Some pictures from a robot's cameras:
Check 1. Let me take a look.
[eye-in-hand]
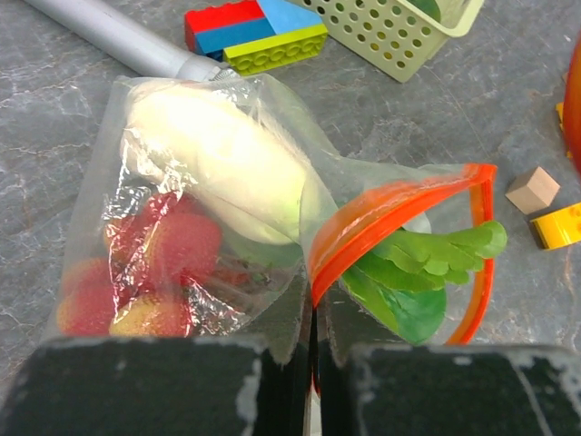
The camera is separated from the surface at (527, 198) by 14 inches.
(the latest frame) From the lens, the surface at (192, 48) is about 13 inches away.
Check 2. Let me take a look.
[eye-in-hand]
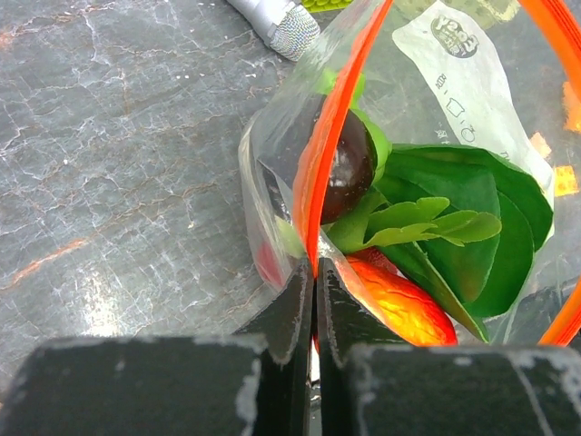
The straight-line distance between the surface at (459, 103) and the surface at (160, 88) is 10 inches.
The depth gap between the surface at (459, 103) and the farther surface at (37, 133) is 5 inches.
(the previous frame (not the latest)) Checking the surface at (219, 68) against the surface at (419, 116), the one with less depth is the surface at (219, 68).
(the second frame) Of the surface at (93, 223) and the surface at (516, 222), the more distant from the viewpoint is the surface at (93, 223).
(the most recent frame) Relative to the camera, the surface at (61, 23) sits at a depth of 13 inches.
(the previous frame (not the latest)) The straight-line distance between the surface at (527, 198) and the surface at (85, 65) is 16 inches.
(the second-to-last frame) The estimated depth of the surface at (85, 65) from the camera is 13 inches.
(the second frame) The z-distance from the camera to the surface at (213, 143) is 14 inches.
